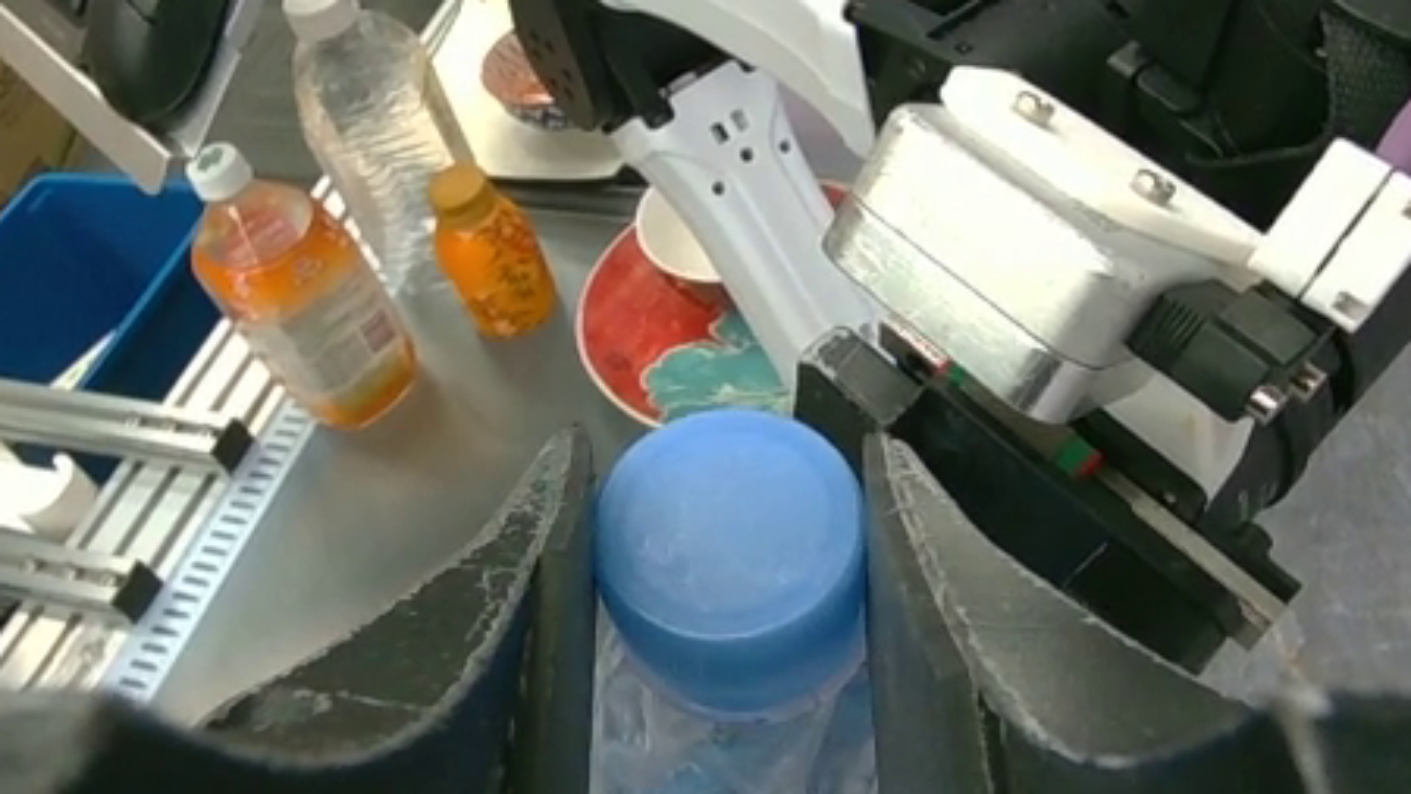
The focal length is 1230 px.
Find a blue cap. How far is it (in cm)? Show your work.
Position in the image: (732, 519)
Edges: (730, 412), (730, 713)
Span in pixels = 713 - 412 = 301 px
Physical span ~ 3.4 cm
Distance = focal length * physical span / span in pixels = 1230 * 3.4 / 301 = 13.9 cm
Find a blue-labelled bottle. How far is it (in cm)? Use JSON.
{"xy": [738, 783], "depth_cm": 16.3}
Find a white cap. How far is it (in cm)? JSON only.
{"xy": [318, 7], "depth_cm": 71.7}
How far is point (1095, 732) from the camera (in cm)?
6.7
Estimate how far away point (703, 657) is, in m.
0.129
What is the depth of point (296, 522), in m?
0.757
